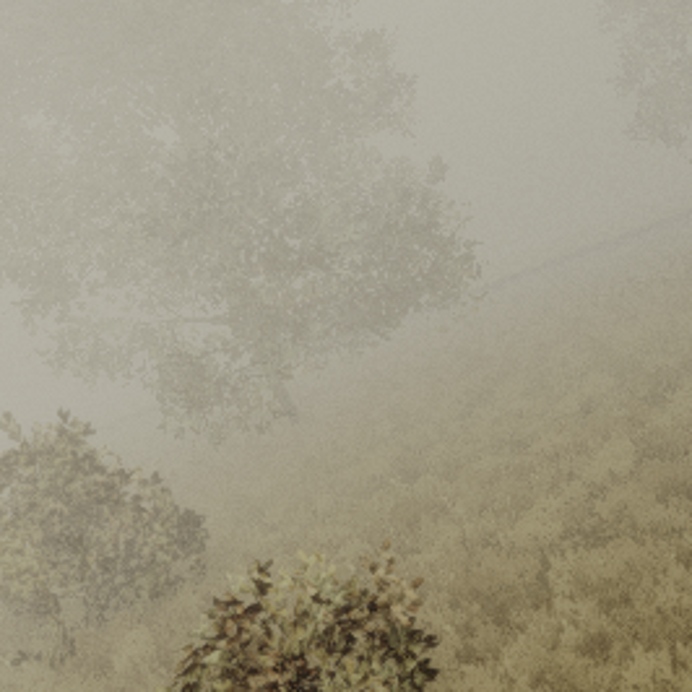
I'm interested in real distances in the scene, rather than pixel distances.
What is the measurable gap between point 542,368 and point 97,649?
1284 cm

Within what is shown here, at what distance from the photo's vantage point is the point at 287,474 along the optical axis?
691 inches

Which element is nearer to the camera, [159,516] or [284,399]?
[159,516]

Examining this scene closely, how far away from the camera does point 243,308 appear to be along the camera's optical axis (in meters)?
20.3

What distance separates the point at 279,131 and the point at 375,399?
27.6 ft

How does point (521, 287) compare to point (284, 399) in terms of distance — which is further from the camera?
point (521, 287)

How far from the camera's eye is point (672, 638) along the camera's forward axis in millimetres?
7832

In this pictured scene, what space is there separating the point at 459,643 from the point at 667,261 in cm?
2604

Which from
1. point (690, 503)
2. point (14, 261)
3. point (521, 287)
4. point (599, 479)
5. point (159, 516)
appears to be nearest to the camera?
point (690, 503)

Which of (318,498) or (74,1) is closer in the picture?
(318,498)

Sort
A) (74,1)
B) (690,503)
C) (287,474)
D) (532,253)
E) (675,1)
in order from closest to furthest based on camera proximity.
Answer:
(690,503) → (287,474) → (74,1) → (675,1) → (532,253)

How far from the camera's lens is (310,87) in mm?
25105

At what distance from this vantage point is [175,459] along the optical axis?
981 inches

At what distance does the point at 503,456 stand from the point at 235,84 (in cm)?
1635

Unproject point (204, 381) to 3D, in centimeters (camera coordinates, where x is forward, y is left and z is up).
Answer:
(1998, 356, -79)

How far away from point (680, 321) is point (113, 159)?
627 inches

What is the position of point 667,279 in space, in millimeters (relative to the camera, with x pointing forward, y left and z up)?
(25059, -8772, 2024)

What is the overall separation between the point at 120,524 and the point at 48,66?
14.9 m

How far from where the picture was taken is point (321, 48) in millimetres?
24084

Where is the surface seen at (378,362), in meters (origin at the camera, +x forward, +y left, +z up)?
(31.90, -0.95, -0.49)

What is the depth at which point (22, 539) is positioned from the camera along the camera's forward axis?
11.0 metres

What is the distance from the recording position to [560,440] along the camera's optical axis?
13.4 m
